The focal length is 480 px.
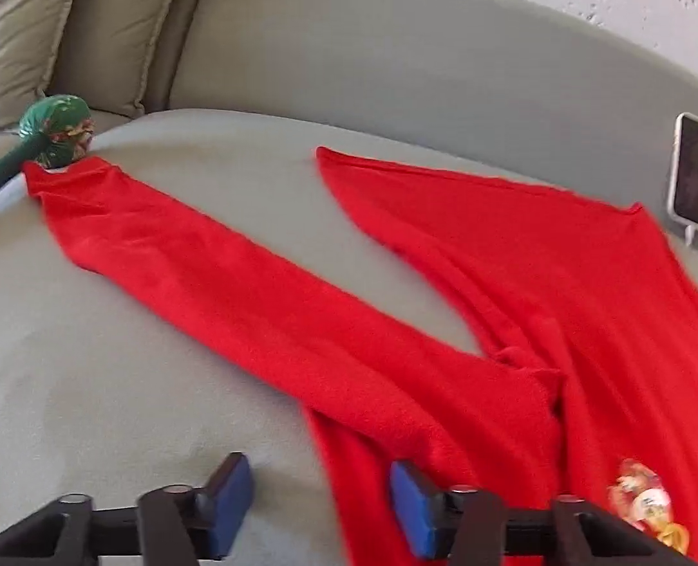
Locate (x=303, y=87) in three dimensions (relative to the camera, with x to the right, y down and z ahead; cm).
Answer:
(-6.1, -28.2, 64.1)

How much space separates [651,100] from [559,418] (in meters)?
0.579

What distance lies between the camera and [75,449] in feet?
0.485

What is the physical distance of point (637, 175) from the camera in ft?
1.848

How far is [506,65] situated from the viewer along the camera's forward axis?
58.3 cm

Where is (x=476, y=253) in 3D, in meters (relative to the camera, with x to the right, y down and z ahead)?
(0.100, -0.025, 0.370)

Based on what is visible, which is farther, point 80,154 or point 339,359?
point 80,154

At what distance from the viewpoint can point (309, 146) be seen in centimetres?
51.2

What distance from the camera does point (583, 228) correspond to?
0.461 meters

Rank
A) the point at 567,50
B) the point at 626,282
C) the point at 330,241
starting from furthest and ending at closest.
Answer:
the point at 567,50 > the point at 626,282 > the point at 330,241

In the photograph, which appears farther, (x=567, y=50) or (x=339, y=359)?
(x=567, y=50)

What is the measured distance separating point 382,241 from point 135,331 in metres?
0.194

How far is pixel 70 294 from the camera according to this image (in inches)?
8.88

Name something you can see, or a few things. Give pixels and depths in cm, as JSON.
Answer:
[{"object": "white smartphone", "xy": [697, 171], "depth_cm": 52.9}]

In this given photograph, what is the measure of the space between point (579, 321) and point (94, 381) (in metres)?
0.306

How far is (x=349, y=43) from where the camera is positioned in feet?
2.035

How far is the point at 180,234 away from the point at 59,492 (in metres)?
0.193

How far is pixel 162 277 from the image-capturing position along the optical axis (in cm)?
23.7
